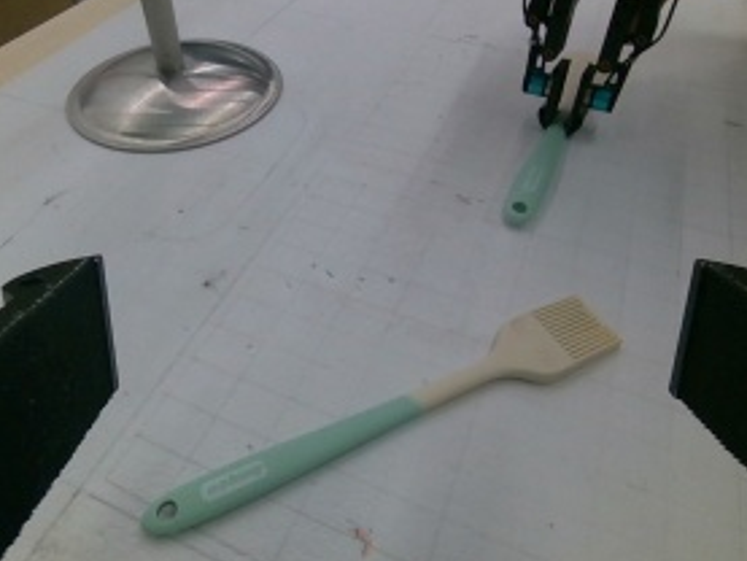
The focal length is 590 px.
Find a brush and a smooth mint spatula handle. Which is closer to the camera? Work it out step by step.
Brush: at (554, 338), depth: about 25.3 cm
Smooth mint spatula handle: at (252, 476), depth: about 21.2 cm
Comparison: 21.2 < 25.3
Closer: smooth mint spatula handle
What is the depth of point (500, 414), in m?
0.234
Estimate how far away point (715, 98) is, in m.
0.398
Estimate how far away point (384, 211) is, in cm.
32.0
